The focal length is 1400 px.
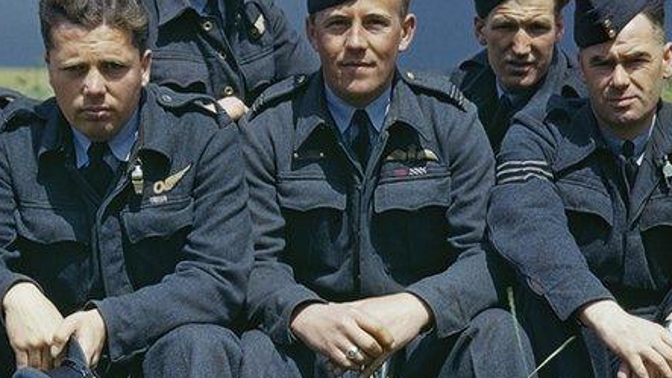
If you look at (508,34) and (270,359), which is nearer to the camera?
(270,359)

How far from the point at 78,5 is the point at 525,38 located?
5.53 ft

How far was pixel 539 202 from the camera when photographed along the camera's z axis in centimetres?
388

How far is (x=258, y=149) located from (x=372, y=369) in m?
0.74

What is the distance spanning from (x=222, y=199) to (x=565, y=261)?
3.08 ft

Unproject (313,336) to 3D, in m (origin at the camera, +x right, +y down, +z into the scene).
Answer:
(-0.06, 0.39, 3.67)

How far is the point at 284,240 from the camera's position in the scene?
398 centimetres

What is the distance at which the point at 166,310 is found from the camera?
365 centimetres

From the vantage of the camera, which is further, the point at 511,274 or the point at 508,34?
the point at 508,34

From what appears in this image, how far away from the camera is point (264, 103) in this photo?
4129 mm

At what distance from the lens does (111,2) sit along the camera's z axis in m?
3.77

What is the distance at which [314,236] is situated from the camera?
13.2 ft

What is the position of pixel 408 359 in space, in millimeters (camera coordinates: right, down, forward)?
(200, 466, 3847)

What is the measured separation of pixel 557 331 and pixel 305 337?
26.9 inches

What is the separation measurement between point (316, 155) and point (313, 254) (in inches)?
11.1

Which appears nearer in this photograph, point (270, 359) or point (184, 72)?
point (270, 359)

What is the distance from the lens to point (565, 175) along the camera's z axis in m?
3.99

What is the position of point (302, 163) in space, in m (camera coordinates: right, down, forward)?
(-0.10, -0.07, 4.01)

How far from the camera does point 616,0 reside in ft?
12.9

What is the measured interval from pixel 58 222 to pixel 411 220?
1.00 metres

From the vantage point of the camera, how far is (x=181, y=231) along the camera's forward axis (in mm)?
3854
